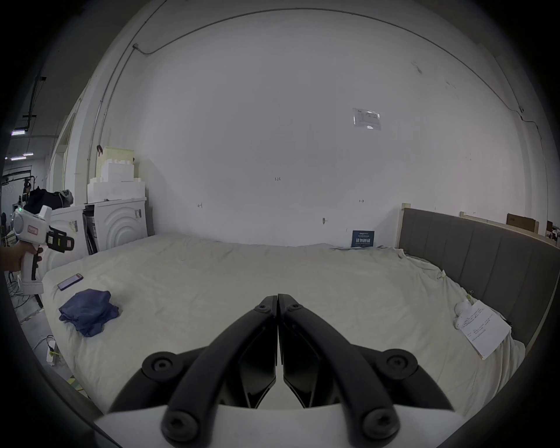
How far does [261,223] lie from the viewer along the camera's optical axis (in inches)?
48.14

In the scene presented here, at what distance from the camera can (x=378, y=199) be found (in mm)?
1085

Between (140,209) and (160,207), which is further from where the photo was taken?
(160,207)

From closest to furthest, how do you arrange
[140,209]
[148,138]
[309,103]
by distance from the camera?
1. [309,103]
2. [140,209]
3. [148,138]

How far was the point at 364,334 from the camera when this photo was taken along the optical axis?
1.133 ft

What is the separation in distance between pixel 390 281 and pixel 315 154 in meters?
0.927

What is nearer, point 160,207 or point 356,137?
point 356,137

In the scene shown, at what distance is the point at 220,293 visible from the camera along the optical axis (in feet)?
1.755

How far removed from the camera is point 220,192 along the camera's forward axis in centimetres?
122.6

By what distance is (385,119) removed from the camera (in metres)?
0.961

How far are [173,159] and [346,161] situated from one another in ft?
4.785

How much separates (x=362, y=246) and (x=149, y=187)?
6.681ft

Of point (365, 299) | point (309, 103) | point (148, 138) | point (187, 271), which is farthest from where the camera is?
point (148, 138)

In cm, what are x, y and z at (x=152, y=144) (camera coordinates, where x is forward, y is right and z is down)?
(124.2, -131.3, -81.9)

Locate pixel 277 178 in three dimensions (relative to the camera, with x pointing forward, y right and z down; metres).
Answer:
(1.156, -0.021, -0.326)

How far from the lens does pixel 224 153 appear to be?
46.13 inches

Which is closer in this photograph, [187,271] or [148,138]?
[187,271]

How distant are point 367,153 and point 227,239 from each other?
4.137 feet

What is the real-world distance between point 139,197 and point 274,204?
1.286 metres

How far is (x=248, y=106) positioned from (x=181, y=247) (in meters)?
1.162

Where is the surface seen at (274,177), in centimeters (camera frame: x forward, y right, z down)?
(115.8, -4.2, -33.5)

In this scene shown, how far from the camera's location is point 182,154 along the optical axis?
1.216 meters

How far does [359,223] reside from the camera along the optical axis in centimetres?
113.3
